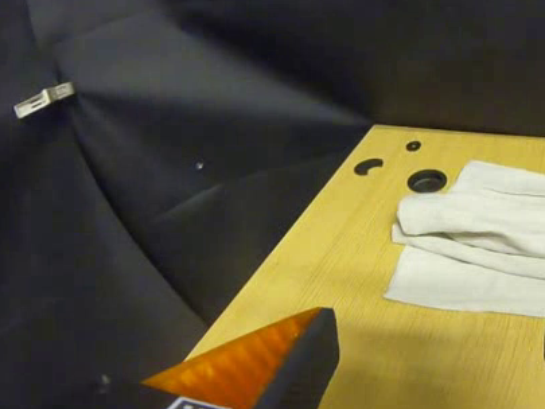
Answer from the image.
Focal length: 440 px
The camera sees pixel (132, 316) at a depth of 73.0 cm.
In camera coordinates, pixel (481, 27) has a depth of 38.8 cm.
Relative to the camera, pixel (544, 293) sits at a depth of 34.7 cm.
The extra depth of pixel (84, 30) over pixel (512, 298) is 19.6 cm.
The actual distance between pixel (93, 108) and pixel (481, 27) is close to 56.1 cm.
From the look of it, pixel (93, 108) is 61.5 cm from the camera.
